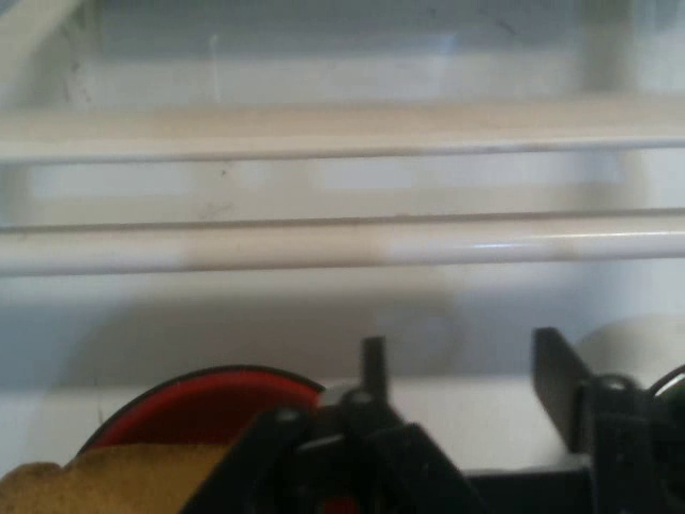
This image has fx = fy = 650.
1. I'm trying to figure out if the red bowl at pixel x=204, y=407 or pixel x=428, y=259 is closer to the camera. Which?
pixel x=428, y=259
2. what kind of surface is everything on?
It's a pale, whitish surface with some shadows and small marks on it.
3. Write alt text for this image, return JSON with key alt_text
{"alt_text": "Black gripper fingers near a red dark-rimmed dish and a golden-brown piece, with two cream bars above on a pale surface"}
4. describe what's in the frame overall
Two cream-coloured horizontal bars cross the upper half of the view in front of a pale surface. Below them at the left is a red round dish with a dark rim and a golden-brown, toast-like piece in front of it. Black gripper fingers reach in from the bottom, and another rounded rim is just visible at the right edge.
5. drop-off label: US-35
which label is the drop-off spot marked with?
The drop-off spot is labelled US-35.
